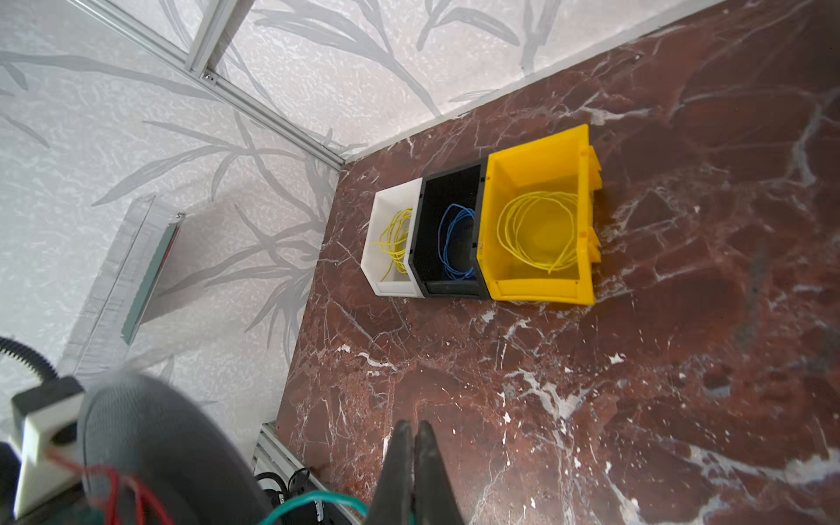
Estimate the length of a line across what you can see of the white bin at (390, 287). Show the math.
True span: about 18.7 cm
Edges: (390, 188), (392, 296)
Span in pixels = sqrt((392 - 390)^2 + (296 - 188)^2) = 108 px
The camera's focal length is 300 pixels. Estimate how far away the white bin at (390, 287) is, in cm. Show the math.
Distance from the camera = focal length * true span / span in pixels = 300 * 18.7 / 108 = 51.9 cm
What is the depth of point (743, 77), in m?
0.308
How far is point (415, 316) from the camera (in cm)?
52.5
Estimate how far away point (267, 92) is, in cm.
71.4
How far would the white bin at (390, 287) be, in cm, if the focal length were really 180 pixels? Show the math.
Distance from the camera = focal length * true span / span in pixels = 180 * 18.7 / 108 = 31.2 cm
